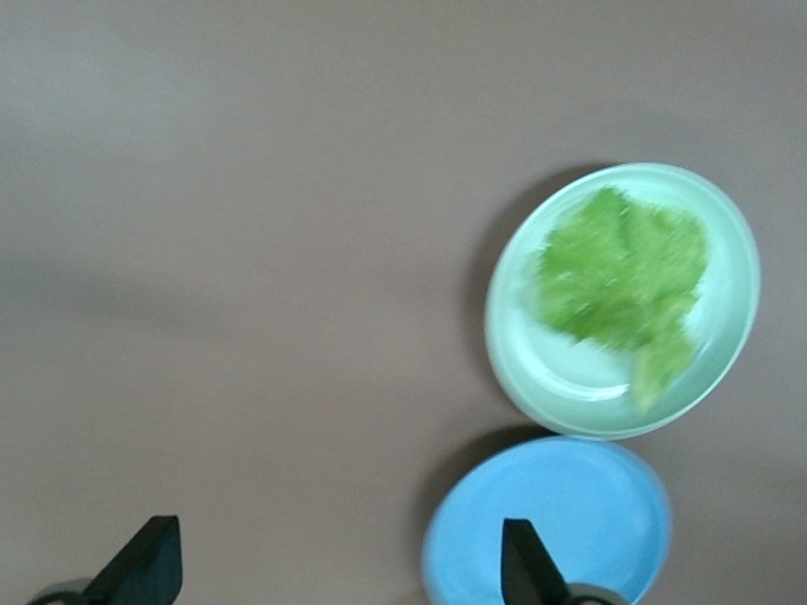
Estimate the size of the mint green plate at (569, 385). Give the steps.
Real size ≈ 20.6 cm
Opposite edges: (527, 414), (716, 188)
Size in pixels = √((716 − 527)² + (414 − 188)²) = 295 px
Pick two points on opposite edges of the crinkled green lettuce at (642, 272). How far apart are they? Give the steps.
Real size ≈ 11.4 cm
Opposite edges: (583, 339), (693, 216)
Size in pixels = √((693 − 583)² + (339 − 216)²) = 165 px
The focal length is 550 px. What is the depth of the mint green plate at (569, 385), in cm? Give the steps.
Distance = focal length × real size ÷ size in pixels = 550 × 20.6 ÷ 295 = 38.4 cm
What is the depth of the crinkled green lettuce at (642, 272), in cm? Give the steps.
Distance = focal length × real size ÷ size in pixels = 550 × 11.4 ÷ 165 = 38.0 cm
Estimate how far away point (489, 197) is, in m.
0.388
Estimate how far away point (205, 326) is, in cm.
39.6
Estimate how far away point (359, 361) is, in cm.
41.2
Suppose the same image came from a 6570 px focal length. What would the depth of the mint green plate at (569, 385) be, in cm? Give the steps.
Distance = focal length × real size ÷ size in pixels = 6570 × 20.6 ÷ 295 = 458.8 cm
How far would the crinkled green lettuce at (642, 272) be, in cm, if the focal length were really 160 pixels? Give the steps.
Distance = focal length × real size ÷ size in pixels = 160 × 11.4 ÷ 165 = 11.1 cm
